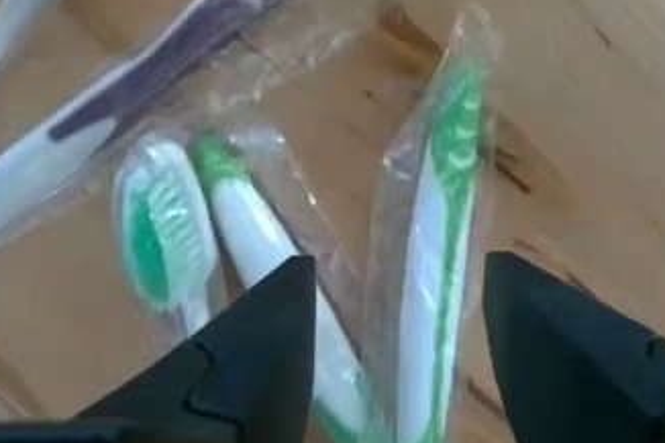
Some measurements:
> Up or down from the gripper's aim in the wrist cam: how far to the purple-accented toothbrush at column 192, row 54?
The vertical component of the purple-accented toothbrush at column 192, row 54's offset from the gripper axis, in the wrist image, is 1 inch up.
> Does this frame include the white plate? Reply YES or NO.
NO
> How far forward must the end effector still travel before its fingertips draw level with the green toothbrush at column 441, row 237?
Looking down the gripper's axis, the fingertips are behind the green toothbrush at column 441, row 237 by 1 inch.
